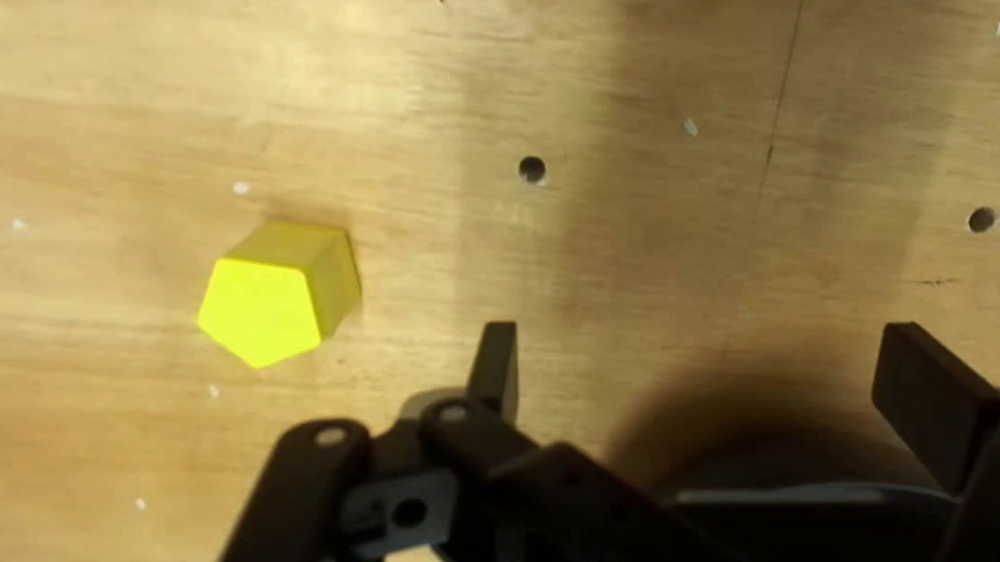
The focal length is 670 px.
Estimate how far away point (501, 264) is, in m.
0.245
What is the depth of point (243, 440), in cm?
27.7
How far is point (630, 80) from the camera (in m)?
0.220
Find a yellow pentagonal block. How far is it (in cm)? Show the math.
Position in the image: (280, 297)
Edge pixels: (217, 343), (350, 237)
Size in pixels = √((350 − 217)² + (343 − 237)²) = 170 px
True size ≈ 5.5 cm
Depth = focal length × true size ÷ size in pixels = 670 × 5.5 ÷ 170 = 21.7 cm
